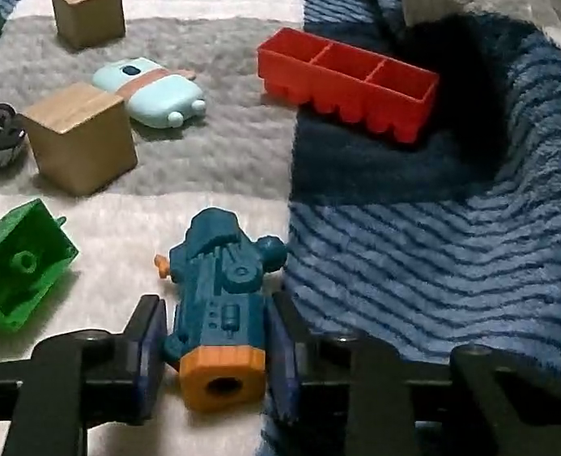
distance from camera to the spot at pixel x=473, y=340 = 14.0 cm
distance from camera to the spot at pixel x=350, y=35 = 29.9 cm
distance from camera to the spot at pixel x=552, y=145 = 15.4 cm
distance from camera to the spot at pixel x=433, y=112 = 23.9 cm
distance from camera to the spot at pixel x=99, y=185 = 21.3 cm
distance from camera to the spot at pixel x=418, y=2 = 23.5 cm
